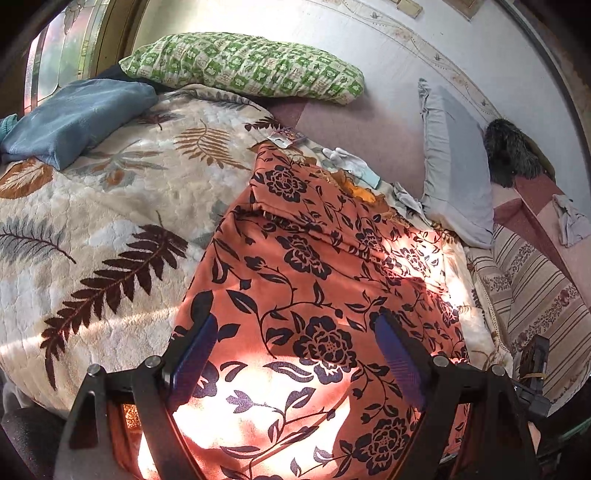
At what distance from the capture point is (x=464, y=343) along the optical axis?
1.041ft

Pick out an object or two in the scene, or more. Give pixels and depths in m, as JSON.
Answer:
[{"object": "bed", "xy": [111, 206], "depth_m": 0.191}, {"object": "floral cloth", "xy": [314, 295], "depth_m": 0.242}]

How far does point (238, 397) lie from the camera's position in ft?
0.49

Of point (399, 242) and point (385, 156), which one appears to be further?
point (385, 156)

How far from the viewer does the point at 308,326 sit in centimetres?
22.1

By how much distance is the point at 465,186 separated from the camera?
527 mm

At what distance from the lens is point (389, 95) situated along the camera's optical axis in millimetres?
684

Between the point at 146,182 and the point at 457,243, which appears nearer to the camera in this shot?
the point at 146,182

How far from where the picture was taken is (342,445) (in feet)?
0.51

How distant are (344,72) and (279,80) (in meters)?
0.18

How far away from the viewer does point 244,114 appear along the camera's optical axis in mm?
486

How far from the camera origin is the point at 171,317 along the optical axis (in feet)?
0.57

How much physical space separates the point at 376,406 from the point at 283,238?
0.23m

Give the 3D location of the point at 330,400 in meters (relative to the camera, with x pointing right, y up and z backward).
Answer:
(0.033, -0.137, -0.179)

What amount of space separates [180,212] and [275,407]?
0.23m

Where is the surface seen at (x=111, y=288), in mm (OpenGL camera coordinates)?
(-166, -31, -154)

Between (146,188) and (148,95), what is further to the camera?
(148,95)

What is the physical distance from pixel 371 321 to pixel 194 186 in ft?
0.96
